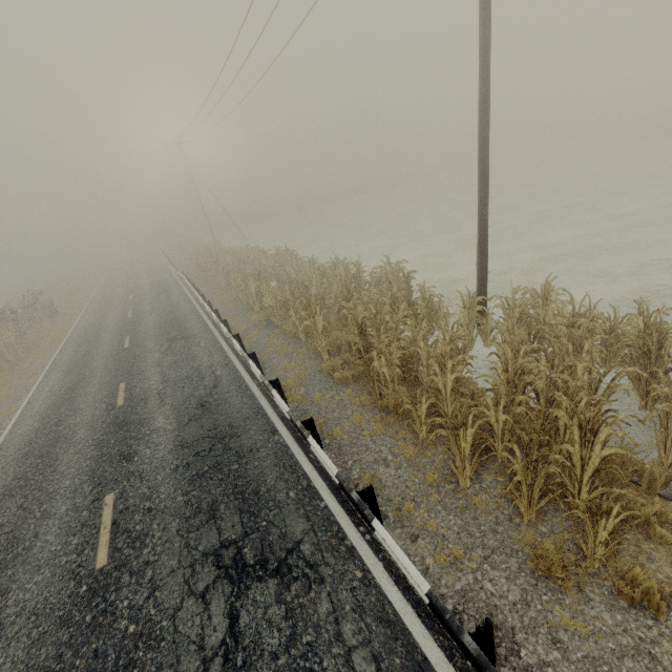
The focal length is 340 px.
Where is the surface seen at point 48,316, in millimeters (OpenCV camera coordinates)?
(-22062, -1492, 25812)

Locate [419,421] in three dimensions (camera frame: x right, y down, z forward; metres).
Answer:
(1.58, 1.62, 6.38)

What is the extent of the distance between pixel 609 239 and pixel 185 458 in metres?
18.7

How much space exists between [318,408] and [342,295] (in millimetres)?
4527

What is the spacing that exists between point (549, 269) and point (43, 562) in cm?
1709

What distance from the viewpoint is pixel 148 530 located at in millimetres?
5914

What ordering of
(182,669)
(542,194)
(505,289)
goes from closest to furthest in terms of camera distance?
(182,669)
(505,289)
(542,194)

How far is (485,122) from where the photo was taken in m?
7.81

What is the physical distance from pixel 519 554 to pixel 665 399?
3110 mm

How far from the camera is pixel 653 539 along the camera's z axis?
14.0ft

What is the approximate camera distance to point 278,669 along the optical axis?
382 centimetres

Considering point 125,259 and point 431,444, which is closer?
point 431,444

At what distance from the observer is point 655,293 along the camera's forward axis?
32.7 feet

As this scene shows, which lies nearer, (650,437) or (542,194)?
(650,437)

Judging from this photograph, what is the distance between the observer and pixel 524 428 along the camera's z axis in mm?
5809

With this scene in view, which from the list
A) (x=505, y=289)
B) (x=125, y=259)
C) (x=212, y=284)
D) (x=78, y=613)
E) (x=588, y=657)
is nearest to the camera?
(x=588, y=657)

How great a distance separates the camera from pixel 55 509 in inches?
274

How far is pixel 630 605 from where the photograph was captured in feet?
12.4

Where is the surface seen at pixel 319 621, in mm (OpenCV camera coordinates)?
(-201, 3526, 4156)

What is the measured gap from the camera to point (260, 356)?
11.6 meters

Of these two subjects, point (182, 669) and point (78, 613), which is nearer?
point (182, 669)
